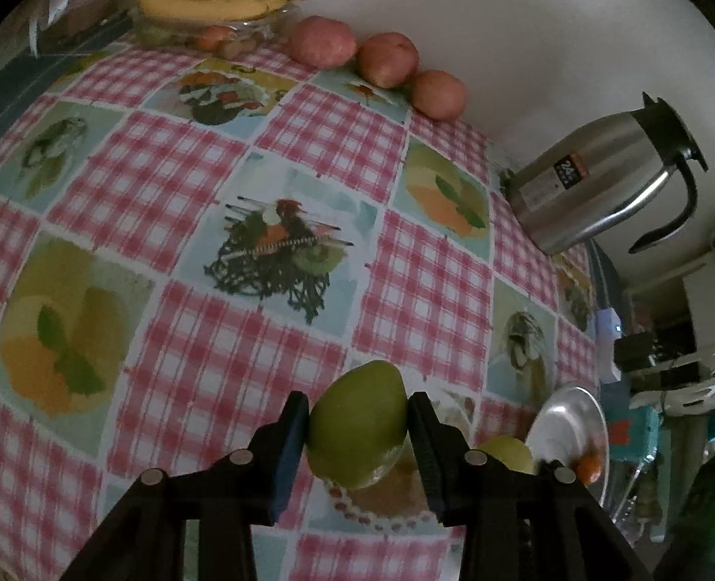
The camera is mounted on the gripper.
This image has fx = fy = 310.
the spot at (498, 349) or the spot at (424, 440) farther away:
The spot at (498, 349).
the spot at (371, 490) distance to camera:
17 centimetres.
est. distance the spot at (549, 90) to the spot at (424, 440):
48 centimetres.
